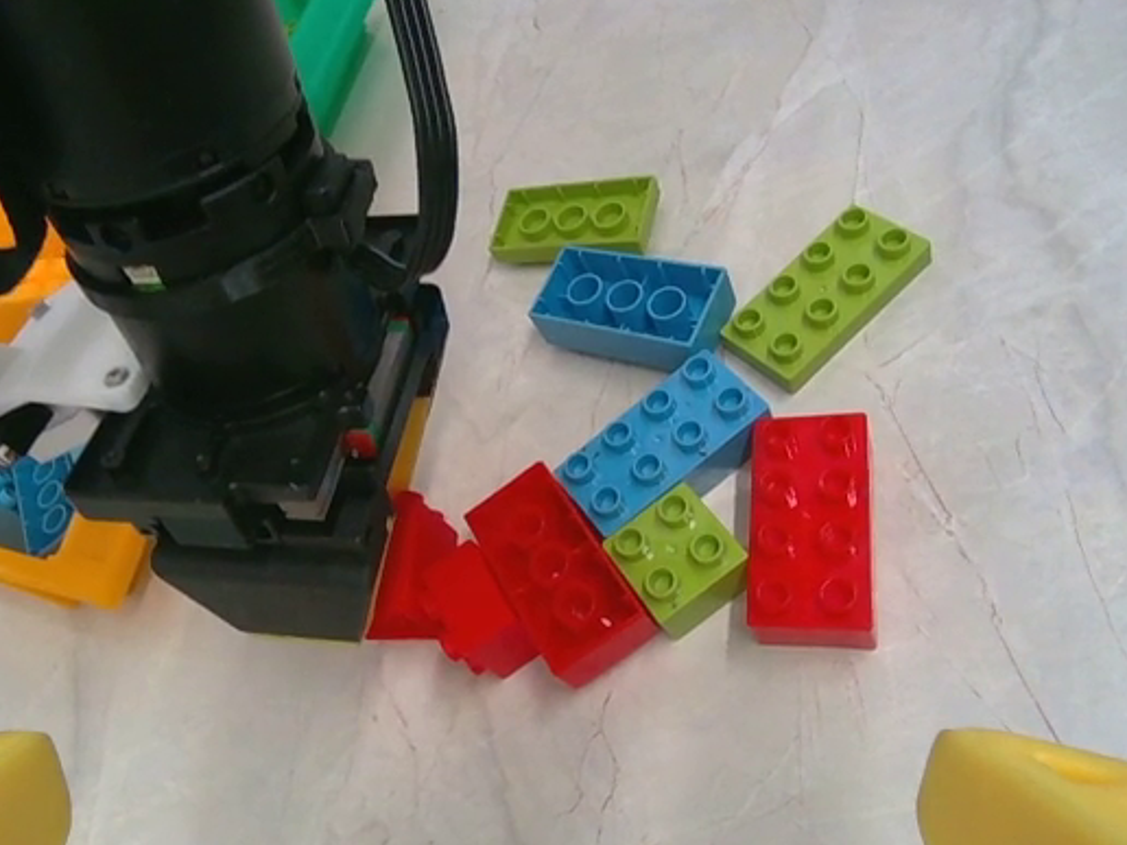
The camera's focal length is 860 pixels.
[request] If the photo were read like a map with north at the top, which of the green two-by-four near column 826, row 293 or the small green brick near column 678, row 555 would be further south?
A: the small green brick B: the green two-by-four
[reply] A
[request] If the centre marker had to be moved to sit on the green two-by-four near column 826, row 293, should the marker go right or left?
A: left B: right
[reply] B
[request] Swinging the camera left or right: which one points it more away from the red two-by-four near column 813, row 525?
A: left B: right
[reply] A
